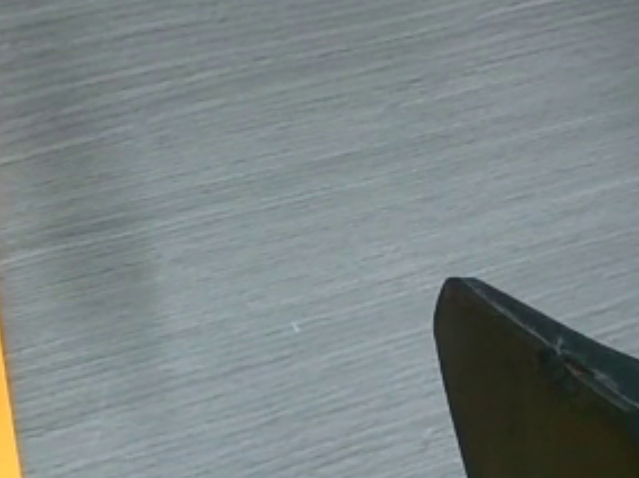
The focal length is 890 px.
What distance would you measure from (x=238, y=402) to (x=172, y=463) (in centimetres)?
3.3

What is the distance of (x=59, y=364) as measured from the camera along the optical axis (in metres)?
0.315

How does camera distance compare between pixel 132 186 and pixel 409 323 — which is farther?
pixel 409 323

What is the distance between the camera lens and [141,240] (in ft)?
1.067

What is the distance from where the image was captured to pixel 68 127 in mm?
316

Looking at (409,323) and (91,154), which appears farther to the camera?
(409,323)

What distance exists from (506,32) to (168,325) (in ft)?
0.611

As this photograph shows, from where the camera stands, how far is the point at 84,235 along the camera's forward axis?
1.043ft

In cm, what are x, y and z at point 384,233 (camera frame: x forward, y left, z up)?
(35.9, -2.5, 0.3)

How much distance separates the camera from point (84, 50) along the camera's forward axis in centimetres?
31.8

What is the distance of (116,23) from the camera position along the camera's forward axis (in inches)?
12.68

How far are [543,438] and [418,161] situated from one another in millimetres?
258

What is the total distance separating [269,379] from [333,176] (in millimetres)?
82

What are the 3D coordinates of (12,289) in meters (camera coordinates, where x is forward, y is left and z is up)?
(0.309, 0.110, -0.019)

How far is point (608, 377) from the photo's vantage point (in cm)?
10.4

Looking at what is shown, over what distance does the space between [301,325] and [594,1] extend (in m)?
0.191

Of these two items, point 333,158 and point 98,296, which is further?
point 333,158

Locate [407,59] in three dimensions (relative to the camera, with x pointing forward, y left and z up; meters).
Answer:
(0.363, -0.035, 0.073)

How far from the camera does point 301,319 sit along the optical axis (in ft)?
1.138

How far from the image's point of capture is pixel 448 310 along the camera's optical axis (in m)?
0.149

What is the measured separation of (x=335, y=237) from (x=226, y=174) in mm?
50

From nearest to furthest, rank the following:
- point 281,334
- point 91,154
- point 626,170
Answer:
point 91,154, point 281,334, point 626,170

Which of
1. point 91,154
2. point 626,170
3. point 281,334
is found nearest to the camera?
point 91,154
